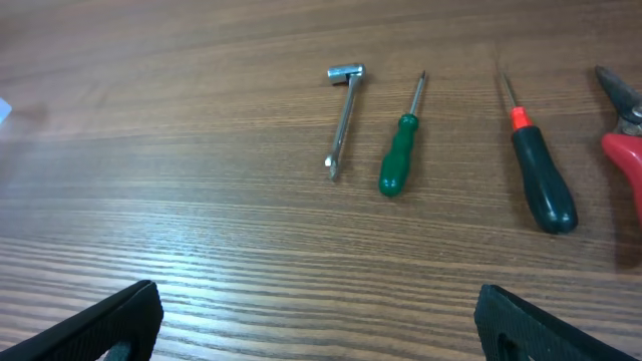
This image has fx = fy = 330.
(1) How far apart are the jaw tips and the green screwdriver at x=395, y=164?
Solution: 14.7 centimeters.
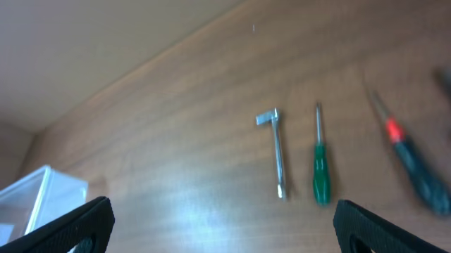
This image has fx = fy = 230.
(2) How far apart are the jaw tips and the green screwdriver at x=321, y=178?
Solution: 19.8 centimeters.
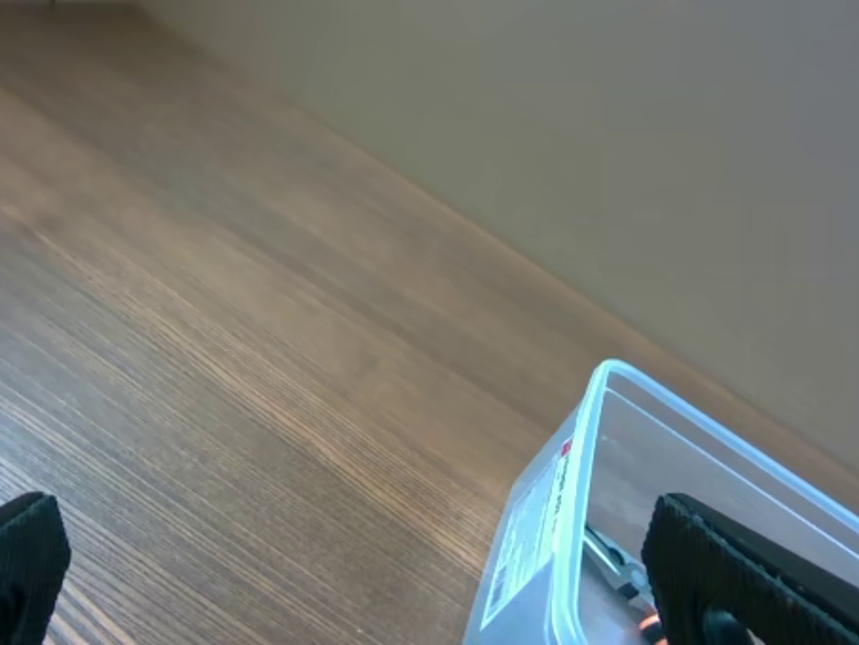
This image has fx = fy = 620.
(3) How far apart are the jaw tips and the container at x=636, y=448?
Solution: 28.0 centimeters.
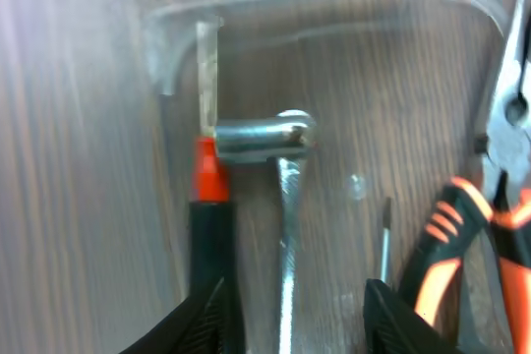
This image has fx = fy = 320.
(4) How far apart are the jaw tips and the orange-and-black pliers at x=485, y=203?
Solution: 7.8 centimeters.
